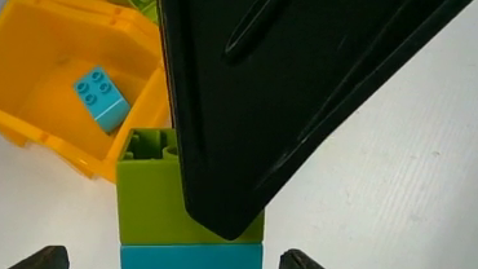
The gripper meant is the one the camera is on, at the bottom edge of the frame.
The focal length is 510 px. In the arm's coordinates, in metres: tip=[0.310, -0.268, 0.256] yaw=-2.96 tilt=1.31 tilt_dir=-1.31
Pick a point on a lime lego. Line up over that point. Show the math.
Lime lego: pixel (154, 188)
Spot straight below the gripper: (168, 259)
Gap right in the image ~ 0.012 m, after correcting for the viewing angle (in raw pixels, the point is left of the landing spot)
Gap up in the image ~ 0.002 m
Image right, in the arm's axes = (cos(yaw), sin(yaw)) = (cos(-2.96), sin(-2.96)) = (-0.984, -0.181)
Image up, in the arm's axes = (-sin(yaw), cos(yaw)) = (0.181, -0.984)
Move = gap right * image right + gap up * image up = 0.012 * (-0.984, -0.181) + 0.002 * (0.181, -0.984) = (-0.011, -0.004) m
Goal = tip + move = (0.310, -0.268) + (-0.011, -0.004) = (0.299, -0.272) m
Distance to move = sqrt((-0.011)**2 + (-0.004)**2) = 0.012 m
Lined up to begin with (within 0.02 m)? 0.012 < 0.02, so yes
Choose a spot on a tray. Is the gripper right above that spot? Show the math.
Tray: pixel (38, 39)
Spot straight below the gripper: (168, 259)
Gap right in the image ~ -0.204 m
Gap up in the image ~ 0.298 m
Image right, in the arm's axes = (cos(yaw), sin(yaw)) = (cos(-2.96), sin(-2.96)) = (-0.984, -0.181)
Image up, in the arm's axes = (-sin(yaw), cos(yaw)) = (0.181, -0.984)
Move = gap right * image right + gap up * image up = -0.204 * (-0.984, -0.181) + 0.298 * (0.181, -0.984) = (0.255, -0.256) m
Goal = tip + move = (0.310, -0.268) + (0.255, -0.256) = (0.565, -0.524) m
Distance to move = sqrt(0.255**2 + (-0.256)**2) = 0.361 m
Lined up (within 0.02 m)? 0.361 >= 0.02, so no
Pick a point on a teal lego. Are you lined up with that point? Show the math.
Teal lego: pixel (98, 97)
Spot straight below the gripper: (168, 259)
Gap right in the image ~ -0.132 m
Gap up in the image ~ 0.214 m
Image right, in the arm's axes = (cos(yaw), sin(yaw)) = (cos(-2.96), sin(-2.96)) = (-0.984, -0.181)
Image up, in the arm's axes = (-sin(yaw), cos(yaw)) = (0.181, -0.984)
Move = gap right * image right + gap up * image up = -0.132 * (-0.984, -0.181) + 0.214 * (0.181, -0.984) = (0.169, -0.187) m
Goal = tip + move = (0.310, -0.268) + (0.169, -0.187) = (0.479, -0.455) m
Distance to move = sqrt(0.169**2 + (-0.187)**2) = 0.252 m
Lined up (within 0.02 m)? 0.252 >= 0.02, so no
